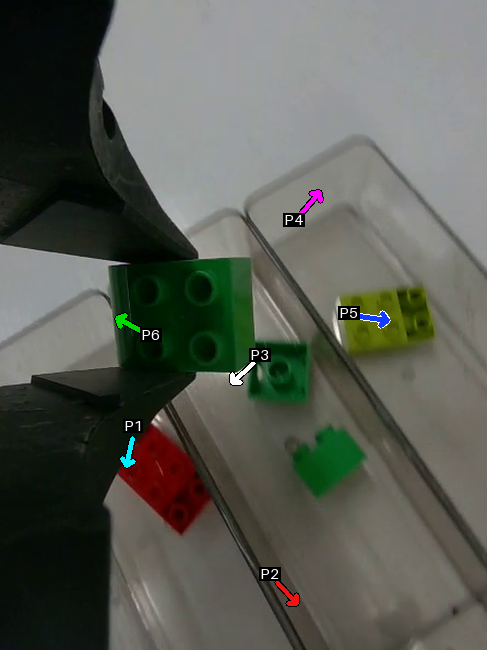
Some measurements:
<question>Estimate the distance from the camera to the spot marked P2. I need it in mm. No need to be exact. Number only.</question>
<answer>216</answer>
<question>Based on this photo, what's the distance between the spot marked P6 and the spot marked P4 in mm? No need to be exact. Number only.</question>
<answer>196</answer>
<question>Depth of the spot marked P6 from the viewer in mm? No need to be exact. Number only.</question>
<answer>130</answer>
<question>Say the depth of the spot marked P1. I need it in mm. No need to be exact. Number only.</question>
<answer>221</answer>
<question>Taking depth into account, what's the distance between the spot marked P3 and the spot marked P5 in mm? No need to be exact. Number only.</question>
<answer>94</answer>
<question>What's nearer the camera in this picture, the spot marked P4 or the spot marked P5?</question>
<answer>spot marked P5</answer>
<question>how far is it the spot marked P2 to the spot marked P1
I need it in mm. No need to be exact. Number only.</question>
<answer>113</answer>
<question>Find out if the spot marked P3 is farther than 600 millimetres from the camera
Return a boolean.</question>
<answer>false</answer>
